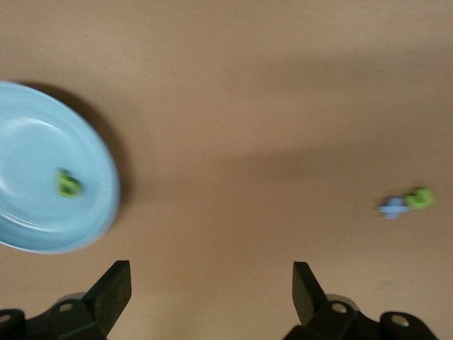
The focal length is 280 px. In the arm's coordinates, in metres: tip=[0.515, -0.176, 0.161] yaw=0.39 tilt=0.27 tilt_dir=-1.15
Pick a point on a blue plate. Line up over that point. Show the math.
Blue plate: pixel (42, 135)
Where the gripper would land: (218, 175)
Gap right in the picture ~ -0.192 m
Gap up in the picture ~ 0.053 m
Picture right, in the arm's axes = (cos(yaw), sin(yaw)) = (cos(0.39), sin(0.39)) = (0.925, 0.380)
Picture up, in the arm's axes = (-sin(yaw), cos(yaw)) = (-0.380, 0.925)
Move = gap right * picture right + gap up * picture up = -0.192 * (0.925, 0.380) + 0.053 * (-0.380, 0.925) = (-0.198, -0.024) m
Target = tip + move = (0.515, -0.176) + (-0.198, -0.024) = (0.317, -0.200) m
Distance to move = sqrt((-0.198)**2 + (-0.024)**2) = 0.199 m
Lined up before moving (within 0.02 m)? 0.199 >= 0.02, so no
